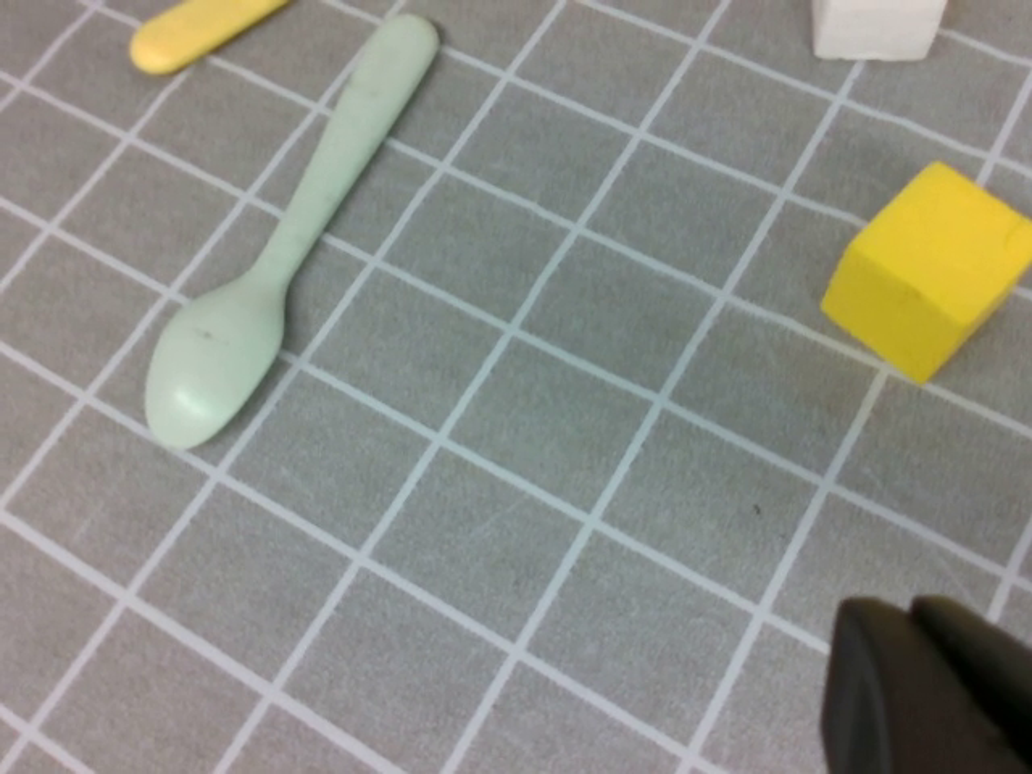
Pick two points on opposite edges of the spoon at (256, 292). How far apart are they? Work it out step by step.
Physical size ≈ 15.6 cm
Opposite edges: (155, 437), (438, 35)
Apparent size = √((438 − 155)² + (437 − 35)²) = 492 px
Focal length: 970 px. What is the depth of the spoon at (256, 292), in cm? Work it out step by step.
Depth = focal length × physical size / apparent size = 970 × 15.6 / 492 = 30.8 cm
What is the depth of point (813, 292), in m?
0.282
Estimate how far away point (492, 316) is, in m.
0.286
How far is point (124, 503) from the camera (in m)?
0.272
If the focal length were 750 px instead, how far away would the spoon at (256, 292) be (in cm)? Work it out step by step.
Depth = focal length × physical size / apparent size = 750 × 15.6 / 492 = 23.8 cm
